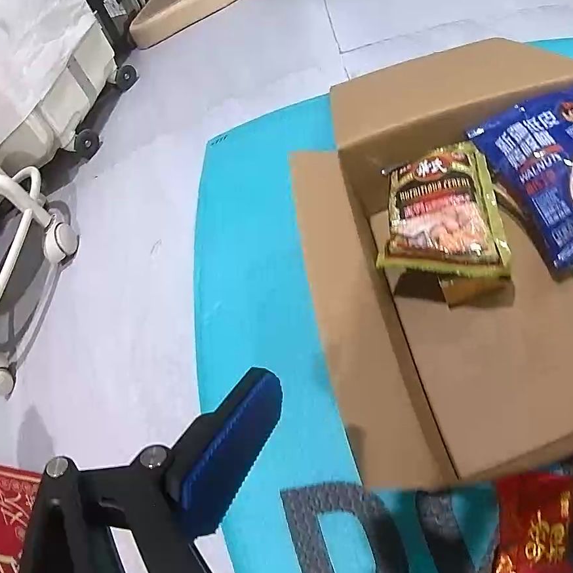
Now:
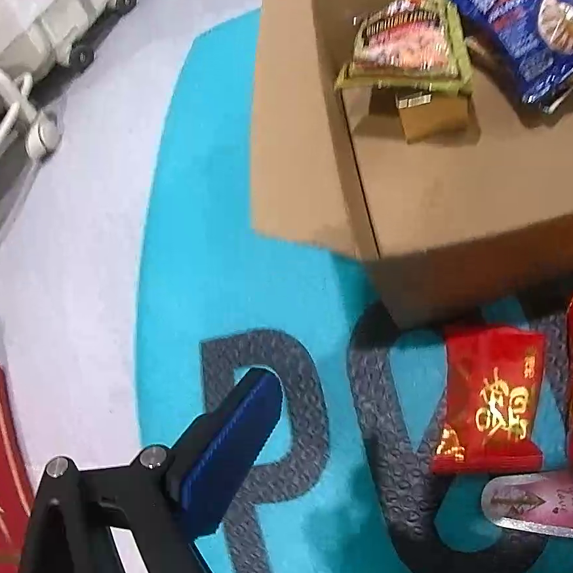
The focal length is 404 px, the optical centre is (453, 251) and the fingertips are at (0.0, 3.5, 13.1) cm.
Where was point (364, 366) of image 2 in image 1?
[432, 512]
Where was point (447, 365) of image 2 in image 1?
[498, 506]
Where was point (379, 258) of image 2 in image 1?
[457, 480]
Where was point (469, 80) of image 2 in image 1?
[508, 264]
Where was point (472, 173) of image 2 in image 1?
[513, 341]
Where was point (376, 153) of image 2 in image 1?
[418, 314]
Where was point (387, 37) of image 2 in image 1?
[423, 209]
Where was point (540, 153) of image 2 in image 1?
out of view
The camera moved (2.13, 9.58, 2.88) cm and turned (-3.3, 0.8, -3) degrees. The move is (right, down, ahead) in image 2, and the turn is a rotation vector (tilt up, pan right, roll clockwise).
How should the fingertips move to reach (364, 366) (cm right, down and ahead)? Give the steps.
Same point in image 1: (432, 512)
Lens distortion: too large to triangulate
Depth by eye ≈ 20.6 cm
Right of the camera ≈ -4.8 cm
Down from the camera ≈ 6.2 cm
From the fingertips = (right, down, depth) - fingertips = (-4.8, 6.2, 20.6) - (0.0, 3.5, 13.1) = (-4.8, 2.7, 7.5) cm
Would the fingertips close on that exact spot? no
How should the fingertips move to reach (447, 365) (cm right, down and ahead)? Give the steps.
Same point in image 1: (498, 506)
Lens distortion: too large to triangulate
Depth by eye ≈ 20.4 cm
Right of the camera = (x - centre x) * depth / focal length = (447 - 453) * 20.4 / 404 = -0.3 cm
Down from the camera = (y - centre y) * depth / focal length = (365 - 251) * 20.4 / 404 = 5.8 cm
From the fingertips = (right, down, depth) - fingertips = (-0.3, 5.8, 20.4) - (0.0, 3.5, 13.1) = (-0.3, 2.3, 7.3) cm
Would the fingertips close on that exact spot? no
